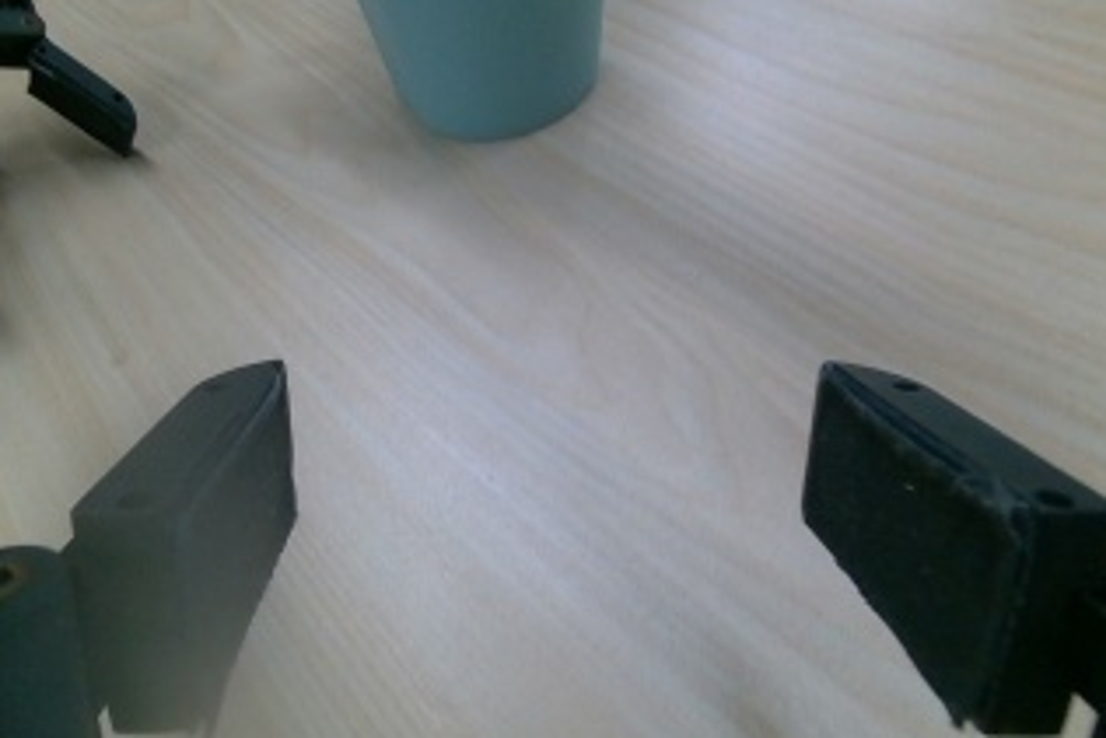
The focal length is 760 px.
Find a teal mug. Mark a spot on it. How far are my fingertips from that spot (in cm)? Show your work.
Where the fingertips would meet: pixel (542, 403), depth: about 11.2 cm
Teal mug: pixel (481, 8), depth: about 20.8 cm
Forward = object depth - fingertip depth = 20.8 - 11.2 = 9.6 cm
Right of the fingertips: about -0.9 cm
Down from the fingertips: about -10.3 cm
Straight-line distance = sqrt(forward^2 + right^2 + down^2) = sqrt(9.6^2 + (-0.9)^2 + (-10.3)^2) = 14.1 cm
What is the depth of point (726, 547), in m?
0.158
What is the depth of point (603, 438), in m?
0.177
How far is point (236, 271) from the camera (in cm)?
23.3
